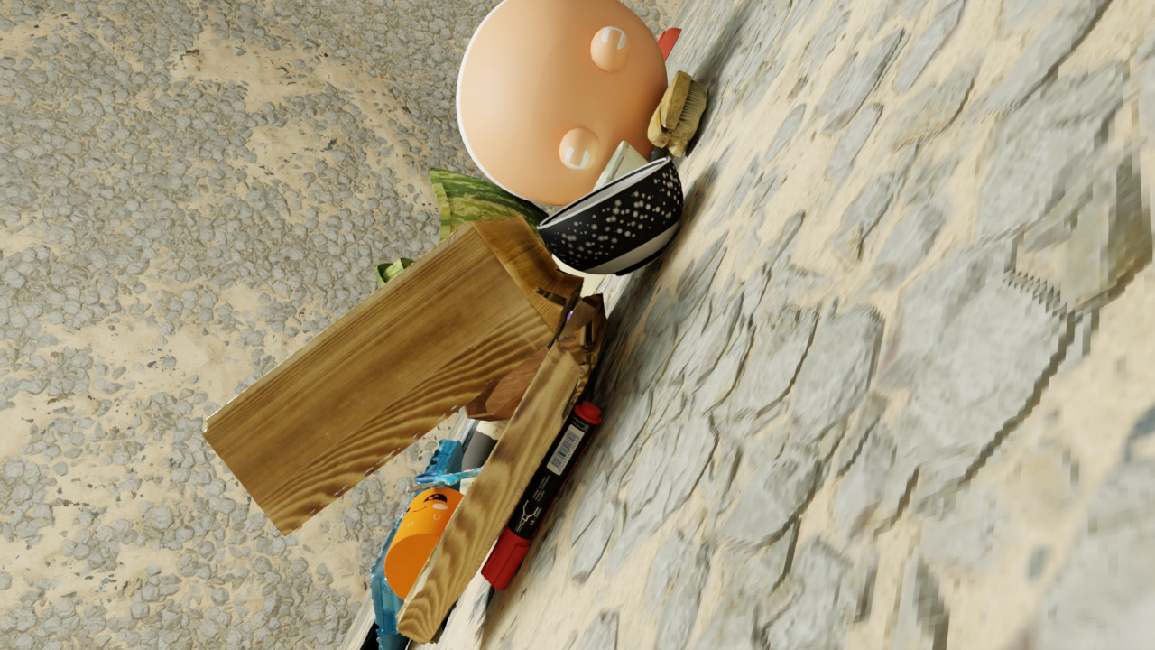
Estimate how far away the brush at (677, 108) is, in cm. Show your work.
Opposite edges: (692, 77), (656, 148)
Actual size parallel to the image plane ≈ 8.4 cm
Size in the image = √((692 − 656)² + (148 − 77)²) = 80 px
Focal length ≈ 830 px
Depth = focal length × actual size / size in the image = 830 × 8.4 / 80 = 87.2 cm
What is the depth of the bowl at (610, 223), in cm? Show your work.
Opposite edges: (546, 248), (680, 178)
Actual size parallel to the image plane ≈ 12.1 cm
Size in the image = √((680 − 546)² + (248 − 178)²) = 151 px
Depth = focal length × actual size / size in the image = 830 × 12.1 / 151 = 66.5 cm
